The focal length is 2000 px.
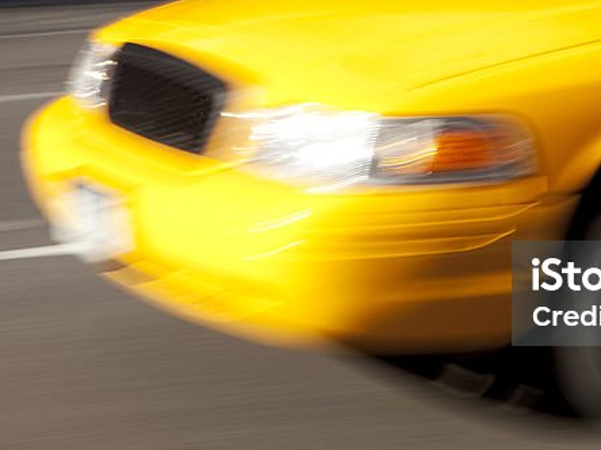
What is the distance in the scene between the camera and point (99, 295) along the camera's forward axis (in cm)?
601

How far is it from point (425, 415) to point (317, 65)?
908 mm

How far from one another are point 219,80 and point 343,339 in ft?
2.47

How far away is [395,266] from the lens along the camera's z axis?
4.33m

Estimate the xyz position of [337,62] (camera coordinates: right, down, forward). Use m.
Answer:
(0.09, -0.38, 4.62)

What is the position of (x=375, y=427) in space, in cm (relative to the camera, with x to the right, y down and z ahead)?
(18, 49, 481)

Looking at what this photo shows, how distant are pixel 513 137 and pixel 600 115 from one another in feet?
0.66

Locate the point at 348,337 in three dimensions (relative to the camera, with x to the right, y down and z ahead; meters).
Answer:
(0.11, 0.25, 4.40)

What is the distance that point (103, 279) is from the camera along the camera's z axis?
6153mm

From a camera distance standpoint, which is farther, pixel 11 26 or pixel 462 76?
pixel 11 26

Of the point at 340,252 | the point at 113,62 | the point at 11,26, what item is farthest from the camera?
the point at 11,26

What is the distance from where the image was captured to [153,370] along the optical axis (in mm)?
5294

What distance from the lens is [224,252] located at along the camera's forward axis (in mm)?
4462

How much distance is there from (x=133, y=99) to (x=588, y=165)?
1324mm

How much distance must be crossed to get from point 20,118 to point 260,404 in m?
4.17

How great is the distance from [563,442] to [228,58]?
1213mm

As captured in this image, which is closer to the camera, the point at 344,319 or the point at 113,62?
the point at 344,319

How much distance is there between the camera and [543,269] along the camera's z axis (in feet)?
14.4

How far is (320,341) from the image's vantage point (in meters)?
4.43

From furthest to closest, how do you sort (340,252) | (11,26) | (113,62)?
1. (11,26)
2. (113,62)
3. (340,252)

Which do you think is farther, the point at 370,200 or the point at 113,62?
the point at 113,62

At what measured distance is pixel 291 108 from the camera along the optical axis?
4516 millimetres

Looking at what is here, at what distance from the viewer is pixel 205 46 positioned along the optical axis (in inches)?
195
